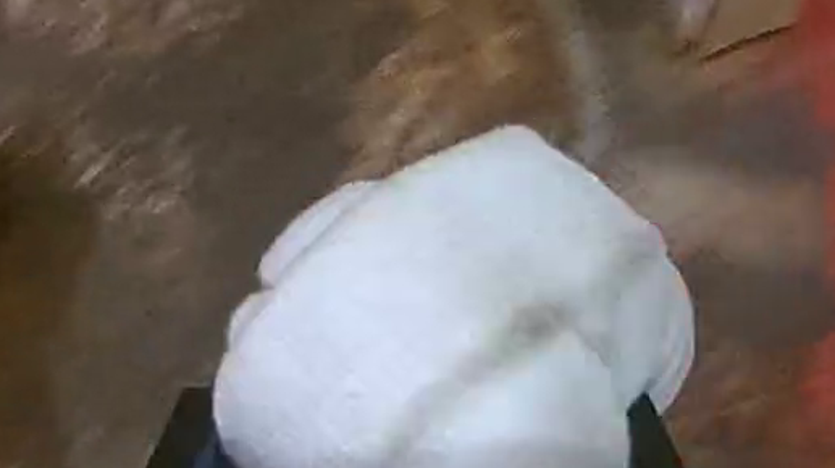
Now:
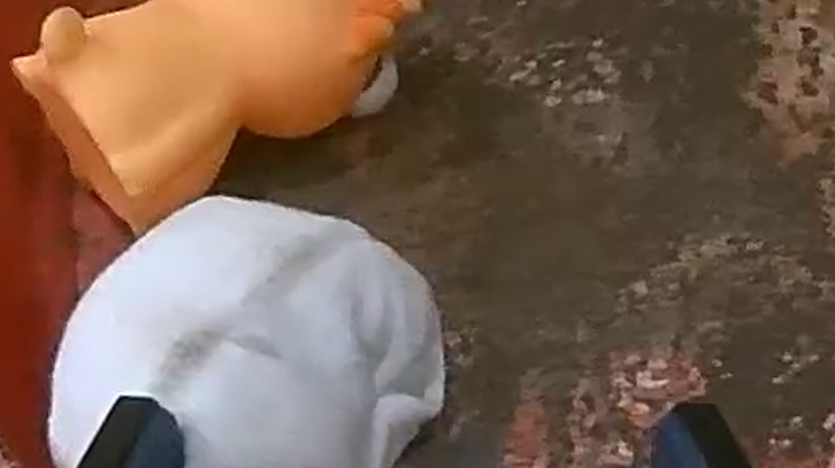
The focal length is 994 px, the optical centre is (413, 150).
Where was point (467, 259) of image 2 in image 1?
[20, 390]
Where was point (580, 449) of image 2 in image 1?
out of view
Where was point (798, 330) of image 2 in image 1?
out of view
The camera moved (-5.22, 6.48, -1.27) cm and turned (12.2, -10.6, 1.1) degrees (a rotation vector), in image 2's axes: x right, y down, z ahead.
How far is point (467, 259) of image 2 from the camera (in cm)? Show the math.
Match in image 1: (20, 390)
Lens distortion: too large to triangulate
Estimated depth: about 18.7 cm
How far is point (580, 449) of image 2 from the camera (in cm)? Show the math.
Match in image 1: out of view, so can't triangulate
Estimated depth: about 15.9 cm
